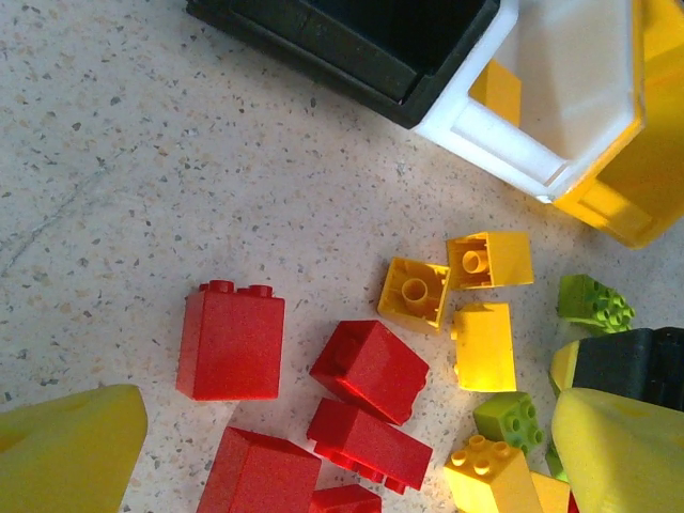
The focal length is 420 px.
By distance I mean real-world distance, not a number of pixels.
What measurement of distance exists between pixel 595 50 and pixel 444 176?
130 millimetres

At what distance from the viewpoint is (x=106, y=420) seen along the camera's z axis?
0.080 metres

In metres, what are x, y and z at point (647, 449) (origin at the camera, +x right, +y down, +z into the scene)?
(0.048, 0.031, 0.065)

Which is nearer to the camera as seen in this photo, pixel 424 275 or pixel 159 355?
pixel 159 355

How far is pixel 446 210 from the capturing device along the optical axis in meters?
0.264

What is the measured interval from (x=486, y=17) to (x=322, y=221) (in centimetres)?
12.2

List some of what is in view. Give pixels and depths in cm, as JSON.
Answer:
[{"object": "black bin", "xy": [353, 44], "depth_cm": 18.8}]

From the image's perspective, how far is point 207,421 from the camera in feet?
0.565

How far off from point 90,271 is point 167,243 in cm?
3.0

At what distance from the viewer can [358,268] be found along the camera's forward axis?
0.730 ft

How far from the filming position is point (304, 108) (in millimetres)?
218

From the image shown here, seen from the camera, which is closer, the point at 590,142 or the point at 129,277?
the point at 129,277

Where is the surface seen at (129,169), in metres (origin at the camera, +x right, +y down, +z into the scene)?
(-0.087, -0.035, 0.170)

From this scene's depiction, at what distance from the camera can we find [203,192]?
0.605ft

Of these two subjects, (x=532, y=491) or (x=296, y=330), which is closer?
(x=296, y=330)

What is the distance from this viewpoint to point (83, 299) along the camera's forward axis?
6.11 inches

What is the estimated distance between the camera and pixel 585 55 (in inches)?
10.79

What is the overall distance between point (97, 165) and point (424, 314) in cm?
16.5
